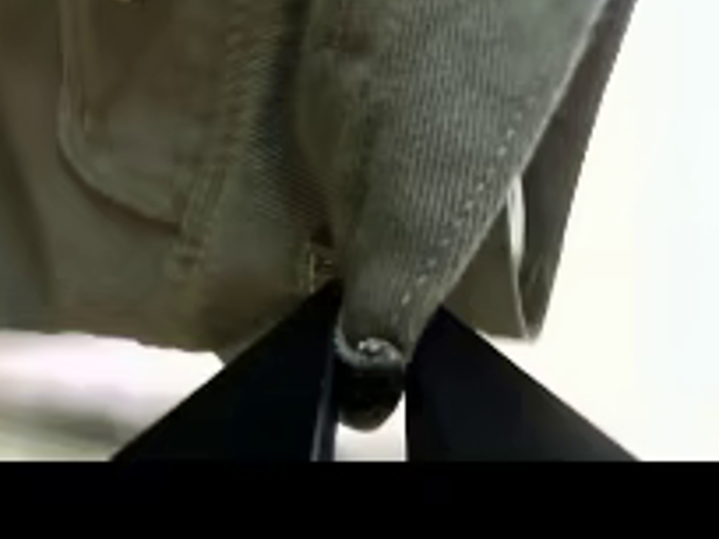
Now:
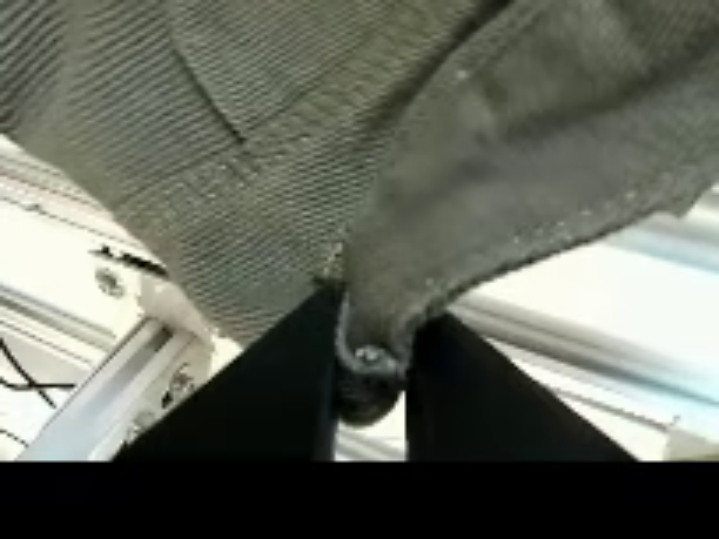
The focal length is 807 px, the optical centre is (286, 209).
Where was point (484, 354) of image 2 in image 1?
on the gripper
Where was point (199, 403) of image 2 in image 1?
on the gripper
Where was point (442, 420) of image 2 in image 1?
on the gripper
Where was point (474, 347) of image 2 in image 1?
on the gripper
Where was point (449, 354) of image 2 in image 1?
on the gripper
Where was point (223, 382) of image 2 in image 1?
on the gripper
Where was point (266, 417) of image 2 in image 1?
on the gripper
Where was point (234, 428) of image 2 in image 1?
on the gripper
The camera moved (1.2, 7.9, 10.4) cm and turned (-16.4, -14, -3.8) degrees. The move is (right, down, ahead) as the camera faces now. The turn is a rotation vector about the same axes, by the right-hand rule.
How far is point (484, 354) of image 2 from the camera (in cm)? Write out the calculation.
Same point in image 1: it moves with the camera, so can't triangulate
Depth by eye ≈ 12.5 cm
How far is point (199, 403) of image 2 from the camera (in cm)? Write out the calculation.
Same point in image 1: it moves with the camera, so can't triangulate
Depth by eye ≈ 10.6 cm
